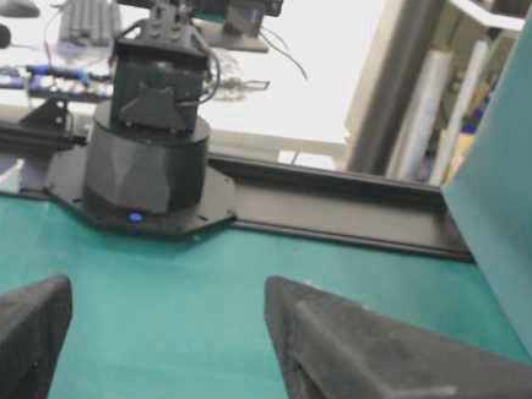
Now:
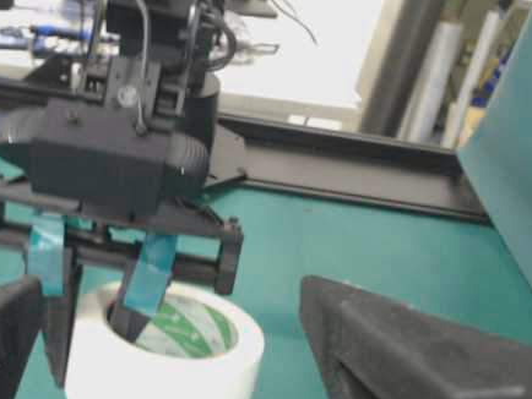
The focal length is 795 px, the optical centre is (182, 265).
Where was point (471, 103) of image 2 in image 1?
[461, 130]
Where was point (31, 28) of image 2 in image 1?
[27, 67]
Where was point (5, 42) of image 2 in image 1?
[2, 81]
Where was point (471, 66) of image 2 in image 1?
[460, 95]
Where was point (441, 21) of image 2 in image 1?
[432, 49]
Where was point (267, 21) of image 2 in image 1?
[258, 56]
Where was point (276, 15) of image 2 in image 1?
[267, 50]
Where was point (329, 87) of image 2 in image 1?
[318, 123]
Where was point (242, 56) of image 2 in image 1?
[233, 93]
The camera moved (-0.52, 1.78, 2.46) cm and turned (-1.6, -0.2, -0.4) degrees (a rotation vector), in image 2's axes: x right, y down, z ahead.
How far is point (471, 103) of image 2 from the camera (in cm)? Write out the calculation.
In image 1: (461, 130)
Lens distortion: small
Without the rotation = (461, 130) rotated by (1.6, 0.2, 0.4) degrees = (467, 109)
Shift in y = 109 - 103 = 6 px, too small to triangulate
Estimated depth ≈ 274.3 cm
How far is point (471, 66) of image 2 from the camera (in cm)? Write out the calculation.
In image 1: (460, 95)
Lens distortion: small
Without the rotation = (460, 95) rotated by (1.6, 0.2, 0.4) degrees = (466, 73)
Shift in y = 73 - 66 = 7 px, too small to triangulate
Estimated depth ≈ 262.7 cm
